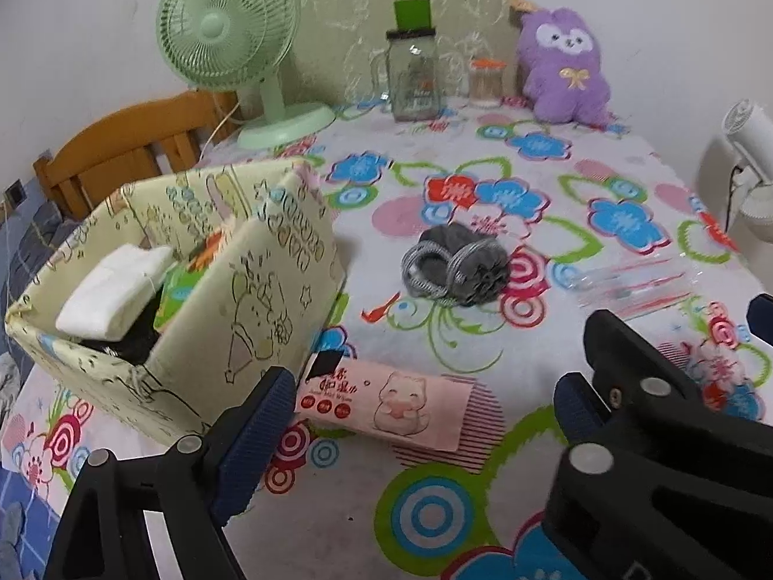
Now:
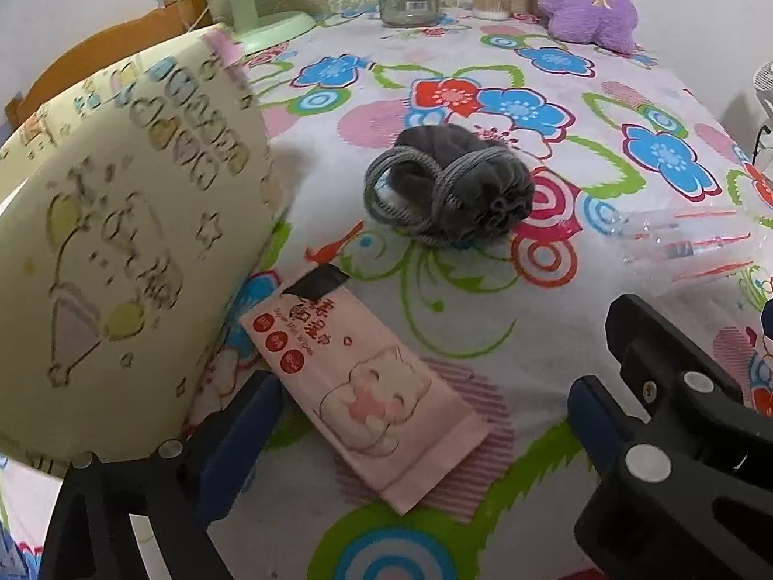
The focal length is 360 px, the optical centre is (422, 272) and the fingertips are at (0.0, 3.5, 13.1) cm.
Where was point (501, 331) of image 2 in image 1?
[494, 356]
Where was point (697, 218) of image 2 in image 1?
[642, 267]
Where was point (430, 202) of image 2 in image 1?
[445, 277]
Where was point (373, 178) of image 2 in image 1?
[408, 264]
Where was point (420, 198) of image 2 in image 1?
[439, 275]
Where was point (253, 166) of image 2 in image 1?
[326, 255]
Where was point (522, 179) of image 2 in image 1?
[502, 259]
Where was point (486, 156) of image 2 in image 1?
[479, 246]
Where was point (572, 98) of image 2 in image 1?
[549, 182]
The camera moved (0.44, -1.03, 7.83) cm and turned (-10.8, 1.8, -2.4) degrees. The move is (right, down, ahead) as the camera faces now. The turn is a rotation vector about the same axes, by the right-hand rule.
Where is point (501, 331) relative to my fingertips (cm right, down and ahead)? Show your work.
In image 1: (494, 356)
Lens distortion: small
Without the rotation = (494, 356) rotated by (10.8, -1.8, 2.4) degrees = (479, 289)
Parallax in y = 289 - 331 = -42 px
Pixels from centre = 289 - 272 = 17 px
Depth = (focal length * move down - pixels from centre * move ahead) / parallax = (360 * (-1.03) - 17 * 7.83) / (-42) = (-370.8 - 133.11) / (-42) = -503.91 / (-42) = 12.0 cm
Right of the camera = (x - centre x) * depth / focal length = (501 - 422) * 12.0 / 360 = 2.6 cm
Down from the camera = (y - centre y) * depth / focal length = (331 - 272) * 12.0 / 360 = 2.0 cm
Offset = (right, down, depth) - fingertips = (2.6, 2.0, 12.0) - (0.0, 3.5, 13.1) = (2.6, -1.5, -1.1) cm
Between the fingers? maybe
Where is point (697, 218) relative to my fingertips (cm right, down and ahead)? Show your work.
In image 1: (642, 267)
Lens distortion: too large to triangulate
Estimated depth ≈ 13.2 cm
Right of the camera ≈ 13.0 cm
Down from the camera ≈ -2.5 cm
Offset = (right, down, depth) - fingertips = (13.0, -2.5, 13.2) - (0.0, 3.5, 13.1) = (13.0, -6.0, 0.1) cm
Between the fingers? no
